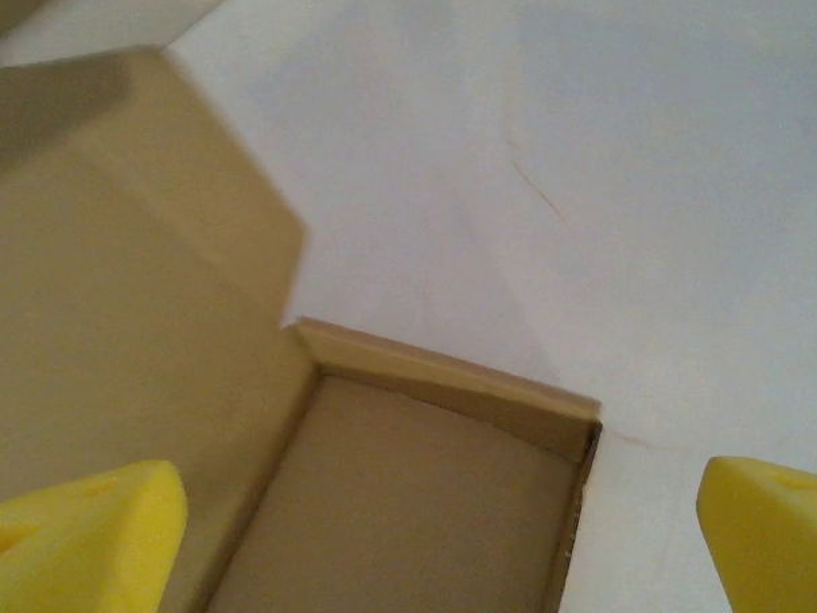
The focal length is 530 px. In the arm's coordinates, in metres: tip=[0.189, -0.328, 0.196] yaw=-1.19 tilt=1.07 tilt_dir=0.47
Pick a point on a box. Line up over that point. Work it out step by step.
Box: pixel (366, 472)
Spot straight below the gripper: (508, 590)
Gap right in the picture ~ -0.070 m
Gap up in the picture ~ 0.057 m
Picture right, in the arm's axes = (cos(yaw), sin(yaw)) = (cos(-1.19), sin(-1.19)) = (0.372, -0.928)
Picture up, in the arm's axes = (-sin(yaw), cos(yaw)) = (0.928, 0.372)
Move = gap right * picture right + gap up * picture up = -0.070 * (0.372, -0.928) + 0.057 * (0.928, 0.372) = (0.027, 0.086) m
Goal = tip + move = (0.189, -0.328) + (0.027, 0.086) = (0.216, -0.242) m
Length of the move = sqrt(0.027**2 + 0.086**2) = 0.090 m
Lined up before the move (within 0.02 m)? 0.090 >= 0.02, so no
